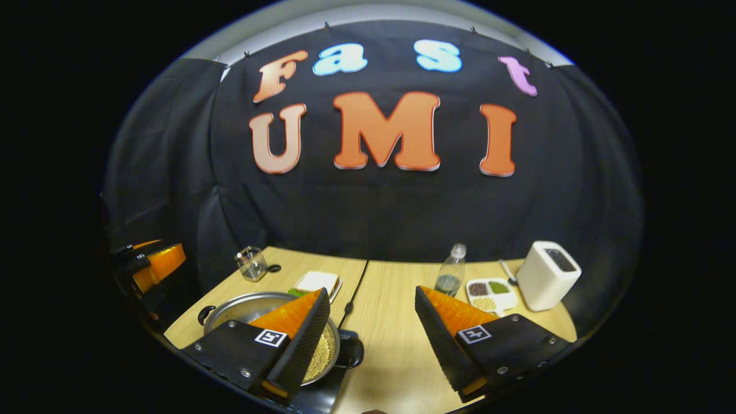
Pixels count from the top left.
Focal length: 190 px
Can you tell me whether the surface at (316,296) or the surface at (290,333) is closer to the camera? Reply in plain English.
It looks like the surface at (290,333) is nearer.

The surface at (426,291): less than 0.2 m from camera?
yes

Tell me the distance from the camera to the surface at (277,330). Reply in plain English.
The camera is 0.079 m from the surface at (277,330).

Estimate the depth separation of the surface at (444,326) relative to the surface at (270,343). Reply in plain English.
Depth difference is 0.023 m.

